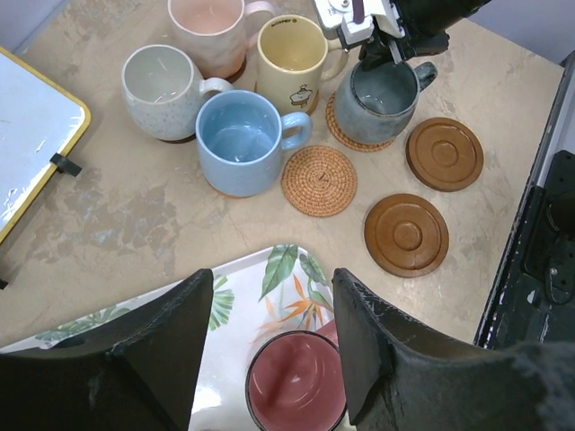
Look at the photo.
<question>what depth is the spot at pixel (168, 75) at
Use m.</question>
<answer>It's about 0.424 meters away.</answer>
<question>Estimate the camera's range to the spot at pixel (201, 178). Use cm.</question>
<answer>44.9 centimeters from the camera.</answer>
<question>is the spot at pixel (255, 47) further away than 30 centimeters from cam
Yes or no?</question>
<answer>yes</answer>
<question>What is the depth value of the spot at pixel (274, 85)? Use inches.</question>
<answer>It's 16.1 inches away.</answer>
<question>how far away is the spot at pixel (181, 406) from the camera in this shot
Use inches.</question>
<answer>I'd say 4.0 inches.</answer>
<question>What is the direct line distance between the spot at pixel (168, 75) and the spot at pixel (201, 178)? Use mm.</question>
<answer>Looks like 130 millimeters.</answer>
